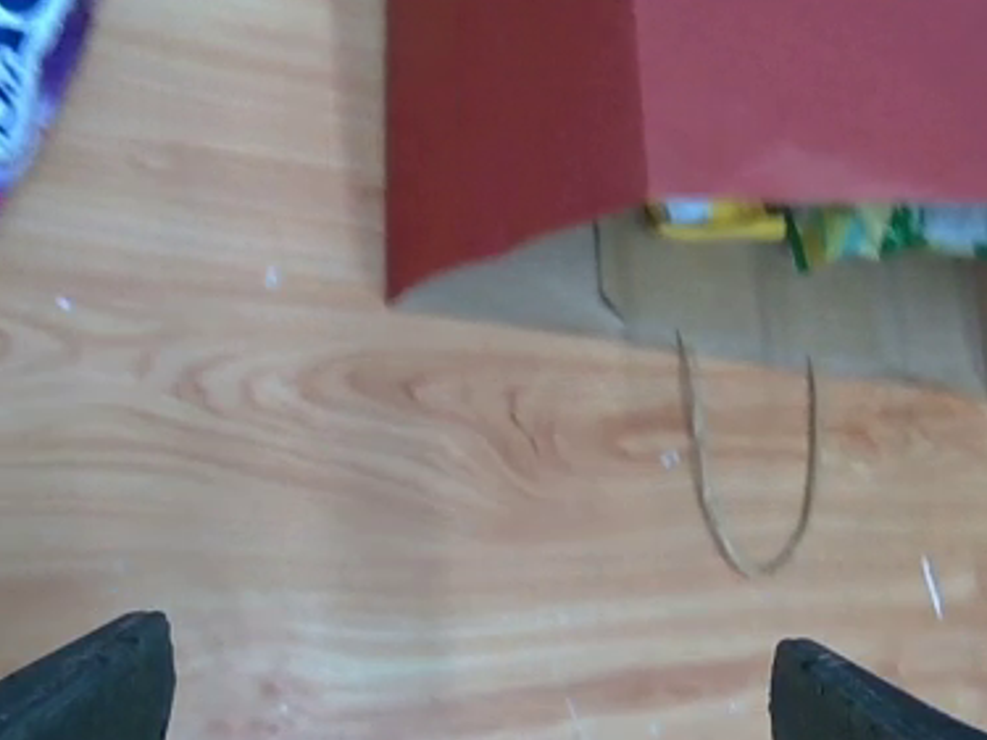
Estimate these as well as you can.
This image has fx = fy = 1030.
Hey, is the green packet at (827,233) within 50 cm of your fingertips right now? Yes
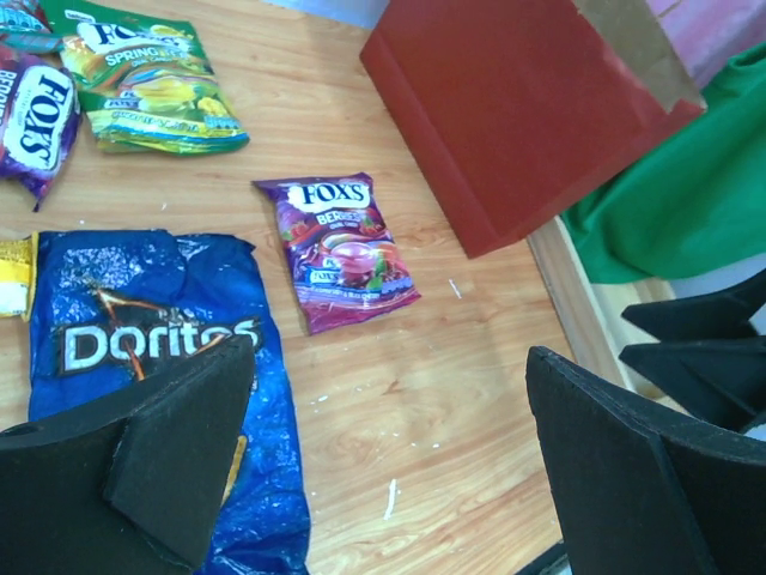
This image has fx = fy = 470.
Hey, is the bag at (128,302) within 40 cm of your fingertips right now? Yes
